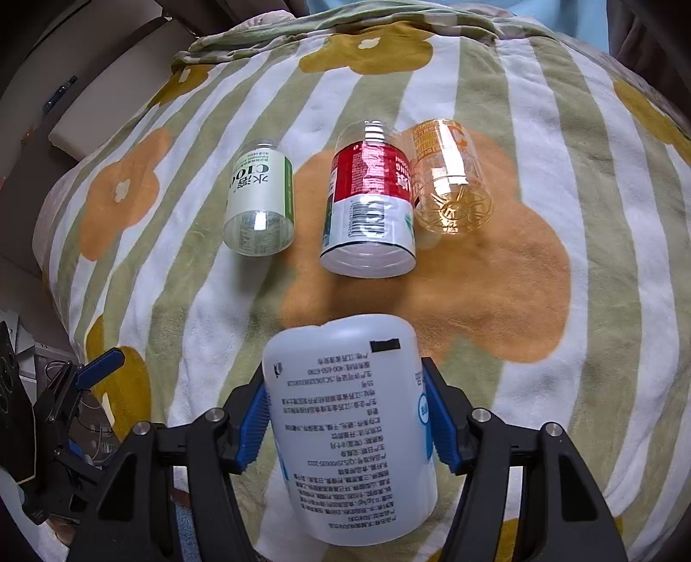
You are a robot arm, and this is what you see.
Camera distance of the soft blanket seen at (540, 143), in m?
Answer:
about 0.189 meters
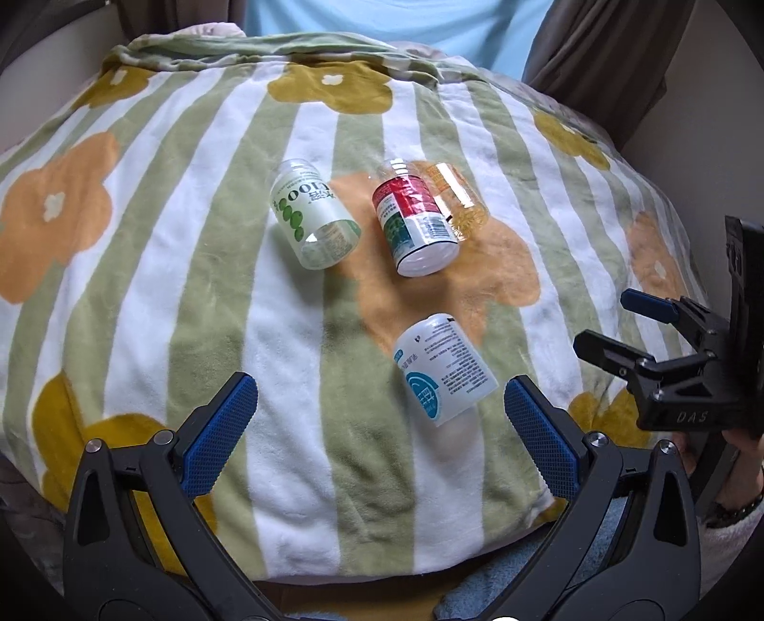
Camera distance of the green-label cup seen at (313, 215), in m?
Answer:
about 0.237 meters
